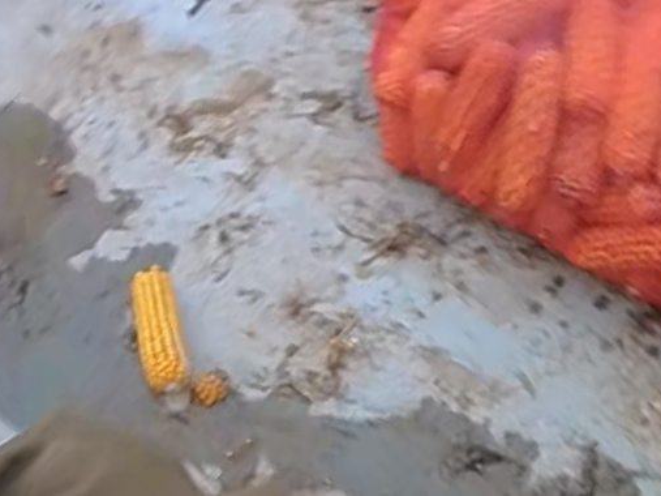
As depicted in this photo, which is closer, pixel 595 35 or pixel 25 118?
pixel 595 35

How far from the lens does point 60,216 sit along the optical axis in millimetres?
1077

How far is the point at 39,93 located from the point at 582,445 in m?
0.821

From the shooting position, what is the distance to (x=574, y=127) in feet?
2.910

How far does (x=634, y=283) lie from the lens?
3.031ft

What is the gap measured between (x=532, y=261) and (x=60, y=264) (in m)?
0.566

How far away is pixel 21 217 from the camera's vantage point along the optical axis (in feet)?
3.521

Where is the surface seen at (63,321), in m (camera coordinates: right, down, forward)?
(-0.313, 0.086, 1.005)

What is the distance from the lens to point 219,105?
1.169 metres

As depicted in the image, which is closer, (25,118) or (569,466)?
(569,466)

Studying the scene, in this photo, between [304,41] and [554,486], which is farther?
[304,41]

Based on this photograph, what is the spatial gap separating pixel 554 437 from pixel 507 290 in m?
0.181

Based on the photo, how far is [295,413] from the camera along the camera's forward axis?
939 millimetres

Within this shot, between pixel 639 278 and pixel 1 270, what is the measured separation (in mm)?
729

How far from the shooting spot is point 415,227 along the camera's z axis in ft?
3.506

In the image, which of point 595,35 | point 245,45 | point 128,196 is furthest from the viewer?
point 245,45

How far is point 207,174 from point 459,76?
1.150 ft

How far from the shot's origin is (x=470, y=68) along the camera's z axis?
936 mm

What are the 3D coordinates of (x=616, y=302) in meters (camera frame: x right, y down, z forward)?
(0.328, 0.062, 1.021)

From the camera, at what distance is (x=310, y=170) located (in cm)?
111.6

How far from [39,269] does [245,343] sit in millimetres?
278

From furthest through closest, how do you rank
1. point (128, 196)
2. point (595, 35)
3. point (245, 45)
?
point (245, 45) → point (128, 196) → point (595, 35)

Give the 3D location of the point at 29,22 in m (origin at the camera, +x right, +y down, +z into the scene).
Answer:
(-0.443, -0.331, 1.260)
